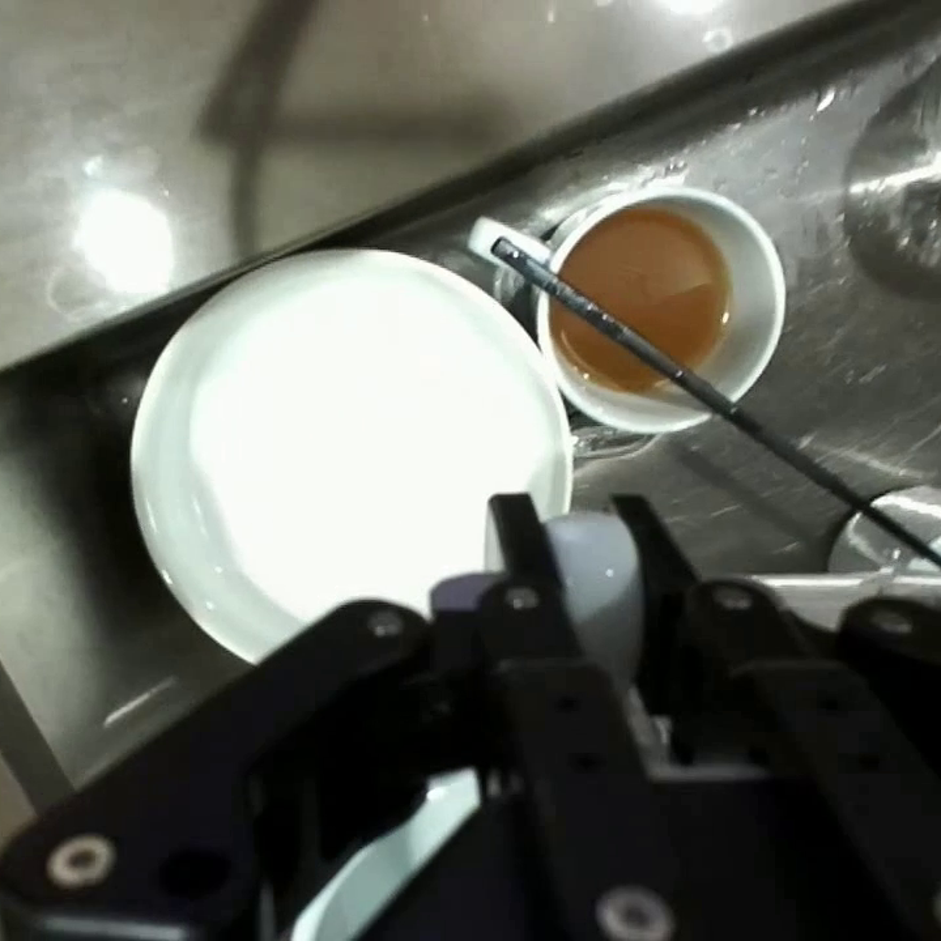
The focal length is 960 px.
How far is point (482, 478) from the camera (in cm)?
36.0
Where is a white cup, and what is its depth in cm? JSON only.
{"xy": [656, 409], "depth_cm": 36.6}
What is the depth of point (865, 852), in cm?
7.6
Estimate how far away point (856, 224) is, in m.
0.403
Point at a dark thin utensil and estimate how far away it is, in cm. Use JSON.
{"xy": [506, 250], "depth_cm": 32.7}
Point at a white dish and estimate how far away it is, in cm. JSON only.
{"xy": [349, 407], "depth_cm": 35.5}
